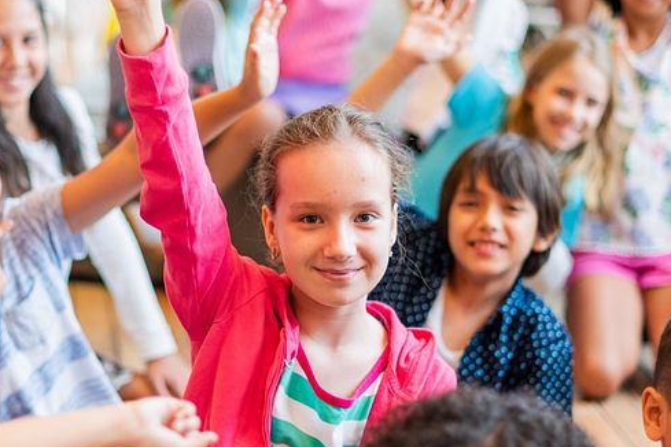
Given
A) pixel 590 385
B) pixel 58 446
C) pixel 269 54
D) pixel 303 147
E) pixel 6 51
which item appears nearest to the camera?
pixel 58 446

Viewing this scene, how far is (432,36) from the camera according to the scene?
226cm

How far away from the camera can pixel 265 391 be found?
1.62 m

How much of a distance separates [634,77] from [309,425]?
1652mm

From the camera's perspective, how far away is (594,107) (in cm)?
283

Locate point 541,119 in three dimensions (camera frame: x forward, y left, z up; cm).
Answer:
(282, -40, 20)

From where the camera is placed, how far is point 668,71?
10.00ft

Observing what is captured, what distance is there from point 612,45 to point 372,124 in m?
1.51

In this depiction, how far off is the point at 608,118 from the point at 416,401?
6.08 ft

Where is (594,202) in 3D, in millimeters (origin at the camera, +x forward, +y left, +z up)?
(3065, -551, 45)

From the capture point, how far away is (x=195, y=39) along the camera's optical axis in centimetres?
335

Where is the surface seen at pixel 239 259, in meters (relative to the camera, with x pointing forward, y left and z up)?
(1.70, 0.11, -0.04)

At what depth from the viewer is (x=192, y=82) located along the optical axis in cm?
324

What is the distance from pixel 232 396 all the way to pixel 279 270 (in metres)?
0.31

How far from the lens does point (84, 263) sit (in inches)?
139

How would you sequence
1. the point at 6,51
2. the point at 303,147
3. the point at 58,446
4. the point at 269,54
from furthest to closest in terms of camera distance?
1. the point at 6,51
2. the point at 269,54
3. the point at 303,147
4. the point at 58,446

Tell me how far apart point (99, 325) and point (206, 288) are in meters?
1.68

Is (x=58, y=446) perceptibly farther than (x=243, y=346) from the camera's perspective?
No

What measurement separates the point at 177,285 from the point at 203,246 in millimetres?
62

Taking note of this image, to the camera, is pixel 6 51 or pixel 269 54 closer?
pixel 269 54

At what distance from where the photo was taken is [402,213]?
7.87 ft

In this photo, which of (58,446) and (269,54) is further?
(269,54)

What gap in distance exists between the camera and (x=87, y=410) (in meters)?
1.24
